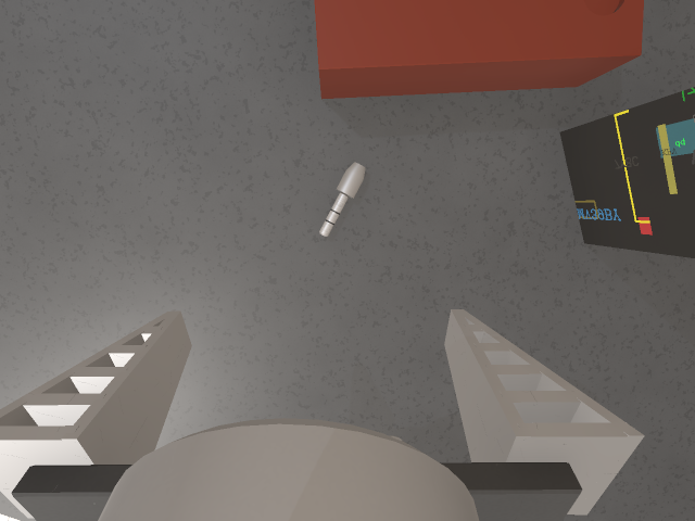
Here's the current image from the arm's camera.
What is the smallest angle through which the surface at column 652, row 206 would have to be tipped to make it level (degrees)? 90 deg
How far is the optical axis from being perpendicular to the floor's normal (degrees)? 82 deg
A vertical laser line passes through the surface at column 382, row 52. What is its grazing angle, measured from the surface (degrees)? 90 deg
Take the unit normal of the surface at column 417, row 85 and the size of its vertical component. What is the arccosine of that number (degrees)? 90 deg
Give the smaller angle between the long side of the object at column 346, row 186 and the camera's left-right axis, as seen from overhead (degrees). 62 deg
